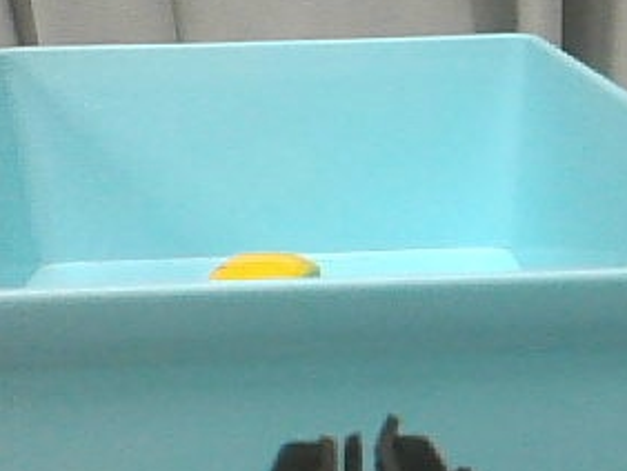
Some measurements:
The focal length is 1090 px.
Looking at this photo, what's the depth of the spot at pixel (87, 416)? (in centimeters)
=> Its depth is about 19.7 centimeters.
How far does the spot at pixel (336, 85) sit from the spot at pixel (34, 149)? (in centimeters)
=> They're about 13.8 centimeters apart.
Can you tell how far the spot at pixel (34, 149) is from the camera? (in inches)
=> 19.4 inches or so.
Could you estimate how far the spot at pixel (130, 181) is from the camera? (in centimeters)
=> About 49.9 centimeters.
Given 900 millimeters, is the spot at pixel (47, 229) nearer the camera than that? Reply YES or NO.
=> YES.
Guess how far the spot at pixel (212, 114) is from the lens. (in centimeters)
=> 49.1 centimeters, roughly.
